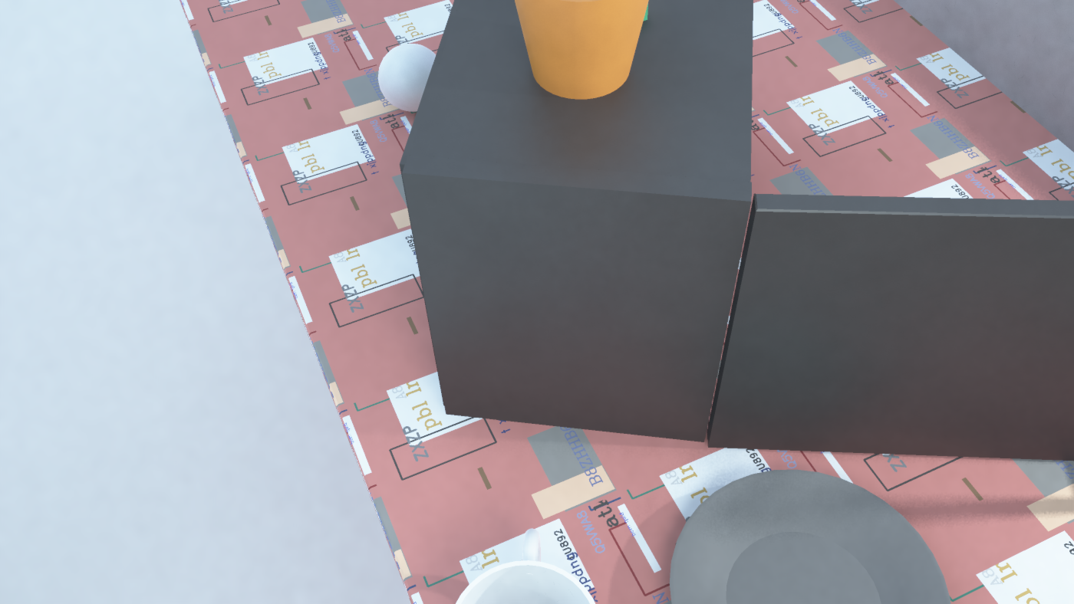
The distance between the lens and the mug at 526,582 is 63.4 cm.
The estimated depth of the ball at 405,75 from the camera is 96.9 cm.
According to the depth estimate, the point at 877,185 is 93.4 cm from the camera.
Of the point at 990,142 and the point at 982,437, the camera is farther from the point at 990,142.
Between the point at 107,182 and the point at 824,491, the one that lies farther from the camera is the point at 107,182.
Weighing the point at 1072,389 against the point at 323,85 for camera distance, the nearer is the point at 1072,389.
